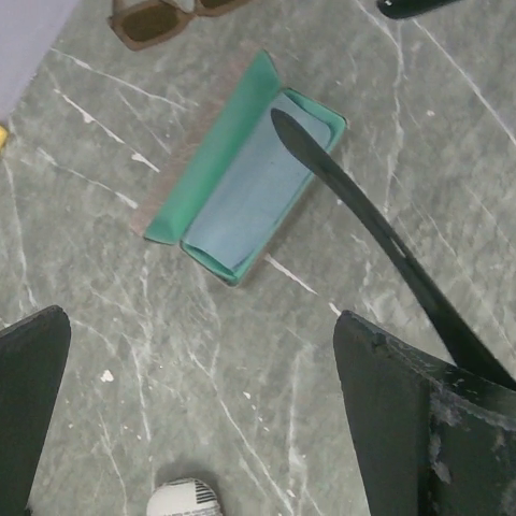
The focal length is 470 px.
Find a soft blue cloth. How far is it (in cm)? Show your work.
Location: (264, 177)
Edge pixels: (212, 258), (308, 113)
Apparent size = sqrt((308 - 212)**2 + (258 - 113)**2) = 174 px
Actual size ~ 14.2 cm
Distance = focal length * actual size / apparent size = 470 * 14.2 / 174 = 38.4 cm
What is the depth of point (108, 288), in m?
0.439
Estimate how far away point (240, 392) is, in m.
0.386
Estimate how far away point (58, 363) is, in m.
0.139
